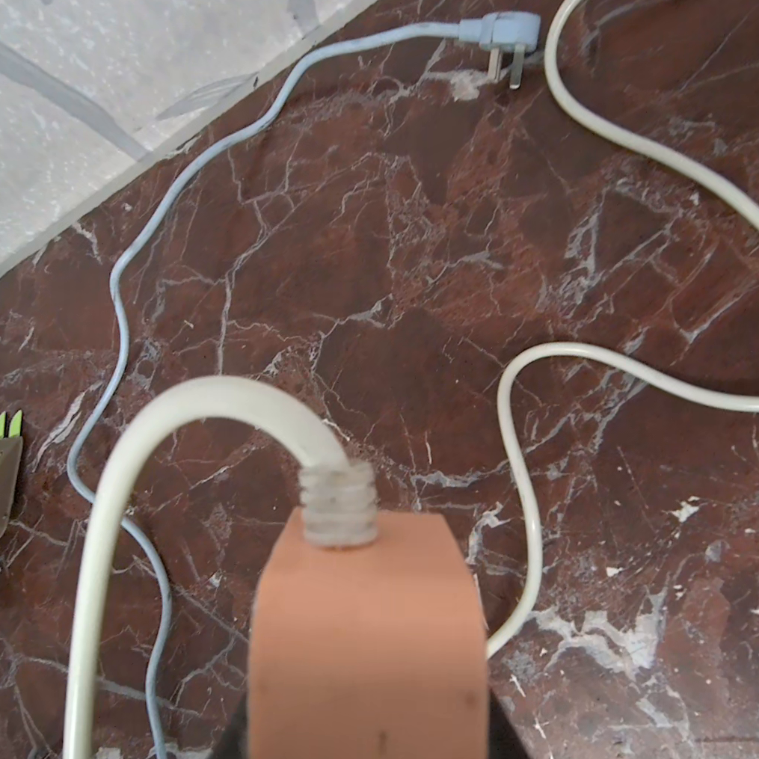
To aim the arm at the salmon power strip at column 363, row 630, jog it 0.1 cm to the left and 2.9 cm up.
